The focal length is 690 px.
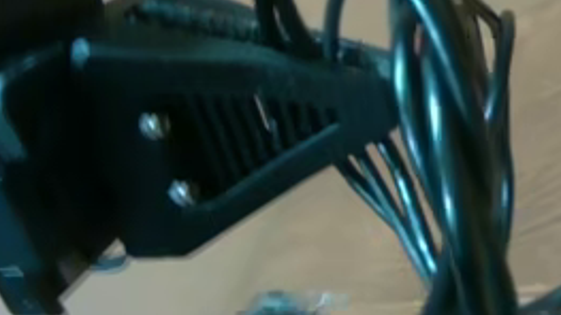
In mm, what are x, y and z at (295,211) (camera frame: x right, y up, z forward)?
(28, -82, 1103)

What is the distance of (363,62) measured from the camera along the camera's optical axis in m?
0.178

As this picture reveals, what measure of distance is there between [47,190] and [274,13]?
7.0 cm

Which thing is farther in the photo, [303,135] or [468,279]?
[303,135]

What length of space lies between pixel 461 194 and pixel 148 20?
11.7 cm

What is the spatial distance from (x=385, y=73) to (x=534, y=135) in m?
0.511

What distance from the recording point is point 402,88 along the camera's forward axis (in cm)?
12.5

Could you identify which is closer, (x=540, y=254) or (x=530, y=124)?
(x=540, y=254)

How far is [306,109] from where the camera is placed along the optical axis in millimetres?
177

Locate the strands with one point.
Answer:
(438, 103)

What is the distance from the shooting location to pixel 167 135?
7.36 inches

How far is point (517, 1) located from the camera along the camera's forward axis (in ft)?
2.599

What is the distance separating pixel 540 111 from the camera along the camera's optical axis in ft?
2.128

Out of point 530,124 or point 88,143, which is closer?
point 88,143

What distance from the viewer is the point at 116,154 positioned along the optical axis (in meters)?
0.192

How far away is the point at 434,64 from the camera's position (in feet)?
0.390

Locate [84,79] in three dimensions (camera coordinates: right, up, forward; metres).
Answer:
(-0.046, 0.020, 0.181)

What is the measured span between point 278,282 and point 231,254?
13.9 cm
